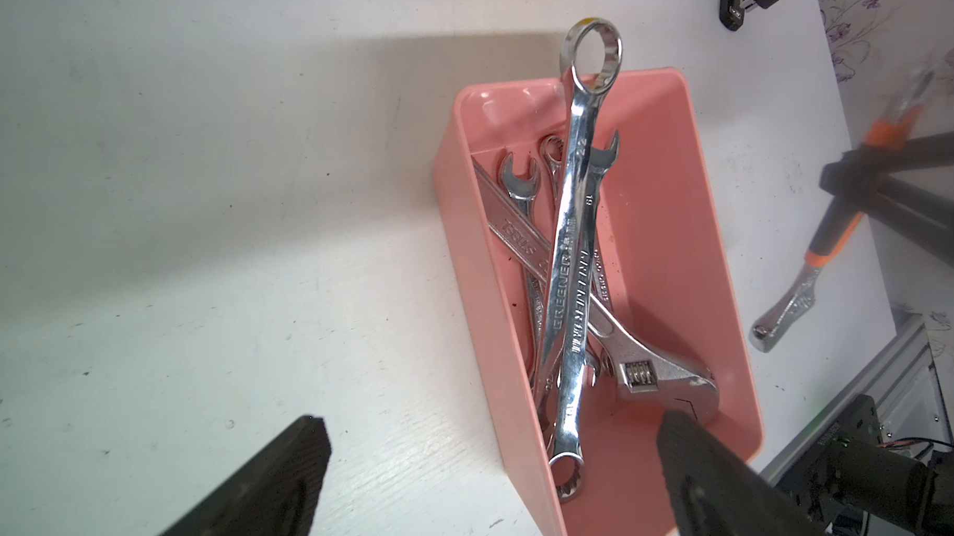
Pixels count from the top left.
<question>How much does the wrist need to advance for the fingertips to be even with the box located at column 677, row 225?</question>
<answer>15.9 cm.</answer>
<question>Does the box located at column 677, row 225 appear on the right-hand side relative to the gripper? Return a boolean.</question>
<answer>True</answer>
